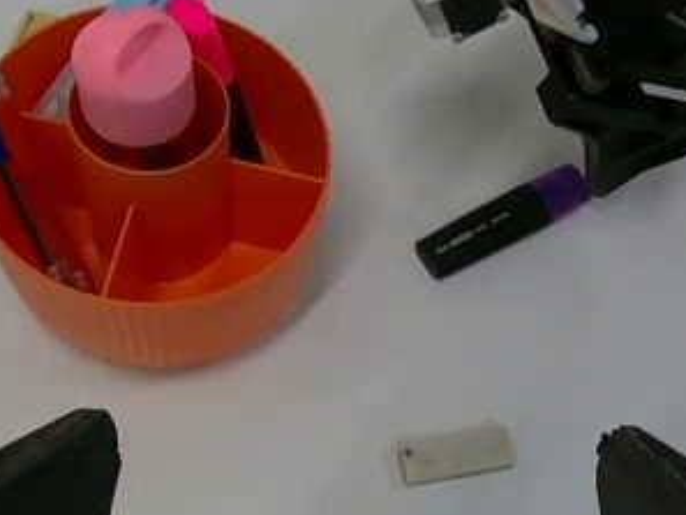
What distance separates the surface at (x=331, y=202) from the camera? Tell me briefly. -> About 19.4 inches.
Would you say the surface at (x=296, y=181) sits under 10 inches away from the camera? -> No.
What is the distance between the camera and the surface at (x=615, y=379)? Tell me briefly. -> Looks like 18.2 inches.
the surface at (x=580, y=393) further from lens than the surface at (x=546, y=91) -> Yes.
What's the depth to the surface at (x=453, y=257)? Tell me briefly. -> It's roughly 18.6 inches from the lens.
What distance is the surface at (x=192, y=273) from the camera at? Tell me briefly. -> Estimated at 16.9 inches.
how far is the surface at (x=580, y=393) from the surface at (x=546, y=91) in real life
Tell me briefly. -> approx 6.3 inches
